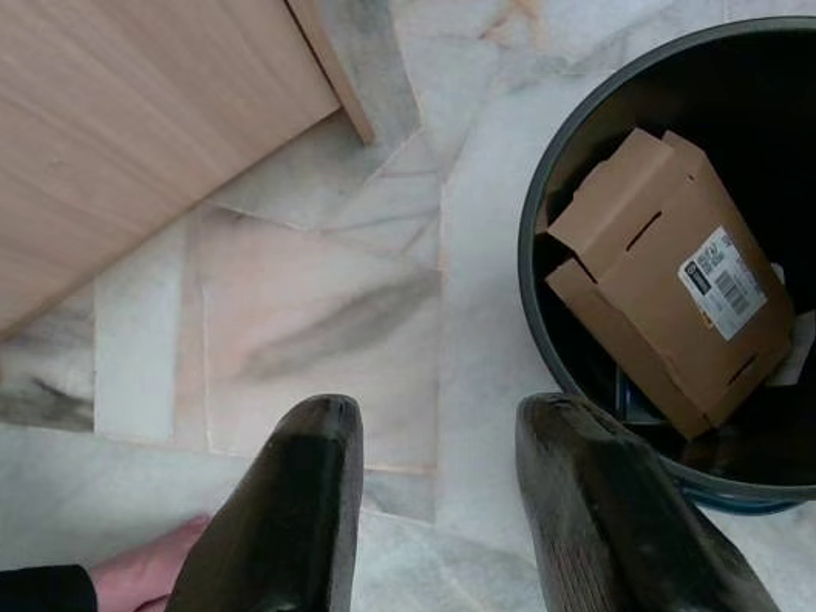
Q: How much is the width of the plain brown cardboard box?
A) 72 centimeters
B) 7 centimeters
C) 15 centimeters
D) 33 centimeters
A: C
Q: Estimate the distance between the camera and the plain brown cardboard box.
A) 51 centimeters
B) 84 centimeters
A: A
